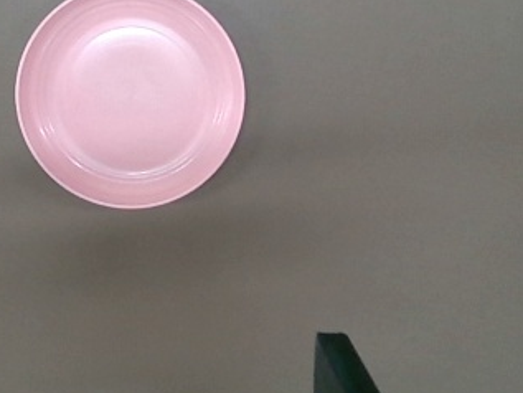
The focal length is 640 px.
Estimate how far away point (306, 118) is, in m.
0.583
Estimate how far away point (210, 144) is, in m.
0.572
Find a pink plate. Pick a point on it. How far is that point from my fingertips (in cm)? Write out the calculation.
Where the fingertips would meet: at (128, 348), depth ~ 16.4 cm
Pink plate: at (127, 75), depth ~ 57.3 cm
Forward = object depth - fingertip depth = 57.3 - 16.4 = 40.9 cm
Right of the fingertips ~ -2.6 cm
Down from the fingertips ~ -9.0 cm
Total distance = sqrt(forward**2 + right**2 + down**2) = sqrt(40.9**2 + (-2.6)**2 + (-9.0)**2) = 42.0 cm
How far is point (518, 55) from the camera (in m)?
0.577
